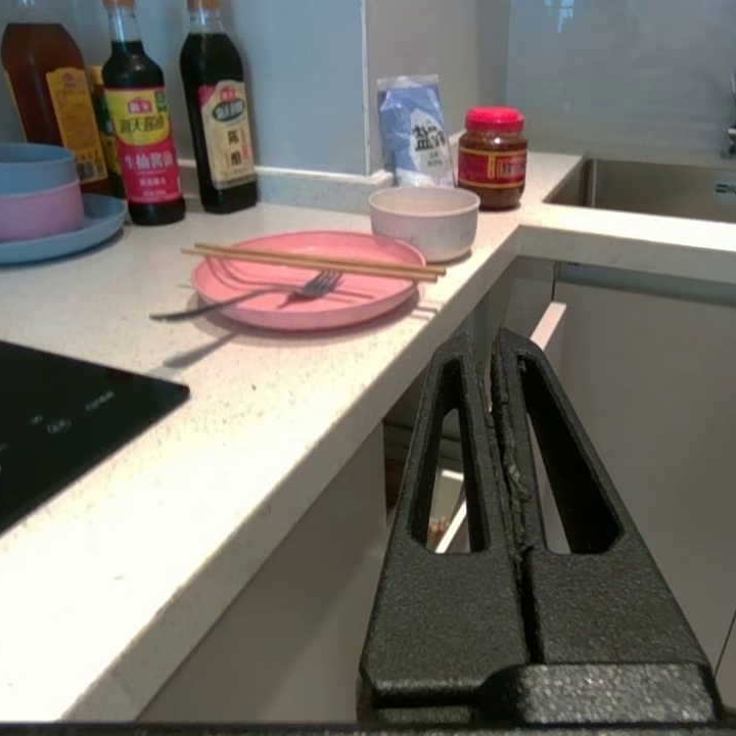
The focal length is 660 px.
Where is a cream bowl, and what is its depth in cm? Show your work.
Position in the image: (423, 219)
Opposite edges: (371, 224), (476, 224)
Span in pixels = 476 − 371 = 105 px
Actual span ≈ 10.8 cm
Distance from the camera = focal length × actual span / span in pixels = 660 × 10.8 / 105 = 67.9 cm
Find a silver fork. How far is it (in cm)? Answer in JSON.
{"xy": [243, 299], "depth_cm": 55.5}
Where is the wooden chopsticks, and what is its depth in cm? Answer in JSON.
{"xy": [314, 262], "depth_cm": 59.5}
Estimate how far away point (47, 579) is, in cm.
31.0
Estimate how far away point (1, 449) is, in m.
0.39
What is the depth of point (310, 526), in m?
0.49
